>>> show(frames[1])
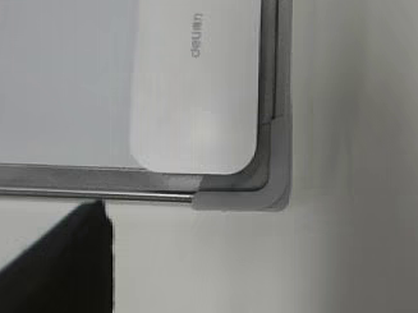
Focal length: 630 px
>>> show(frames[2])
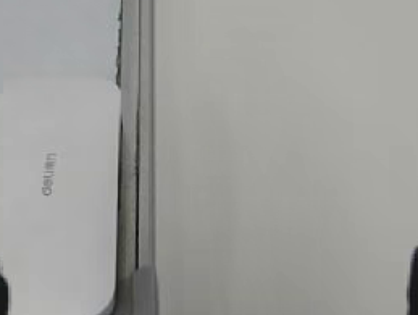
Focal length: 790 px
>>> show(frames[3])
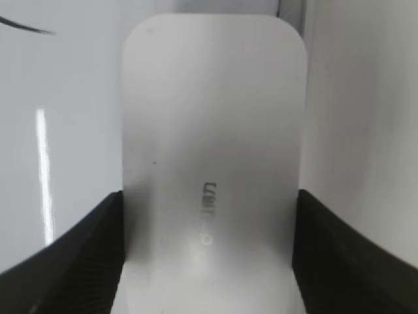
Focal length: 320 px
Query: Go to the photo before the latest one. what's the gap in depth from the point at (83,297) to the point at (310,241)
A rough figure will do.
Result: Around 2 in.
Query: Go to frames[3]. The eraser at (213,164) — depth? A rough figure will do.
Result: Around 4 in.
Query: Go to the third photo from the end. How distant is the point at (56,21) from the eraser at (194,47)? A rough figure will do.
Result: Around 4 in.
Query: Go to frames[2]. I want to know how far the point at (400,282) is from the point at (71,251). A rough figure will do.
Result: Around 6 in.
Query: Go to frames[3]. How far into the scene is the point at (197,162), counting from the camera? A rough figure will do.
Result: Around 4 in.
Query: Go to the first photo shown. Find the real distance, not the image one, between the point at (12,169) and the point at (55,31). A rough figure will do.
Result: Around 3 in.
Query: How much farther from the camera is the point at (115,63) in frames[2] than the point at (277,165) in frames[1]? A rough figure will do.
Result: 5 in.
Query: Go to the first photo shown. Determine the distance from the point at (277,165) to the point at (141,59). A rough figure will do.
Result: Around 3 in.
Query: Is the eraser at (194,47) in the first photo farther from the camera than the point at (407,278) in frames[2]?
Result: No.
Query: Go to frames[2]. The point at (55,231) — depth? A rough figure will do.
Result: Around 13 in.
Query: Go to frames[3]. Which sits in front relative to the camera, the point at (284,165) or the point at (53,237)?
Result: The point at (284,165).
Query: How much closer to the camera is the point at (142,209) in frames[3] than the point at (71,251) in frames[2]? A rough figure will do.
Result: 9 in.
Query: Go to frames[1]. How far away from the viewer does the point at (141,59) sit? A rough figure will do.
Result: Around 12 in.
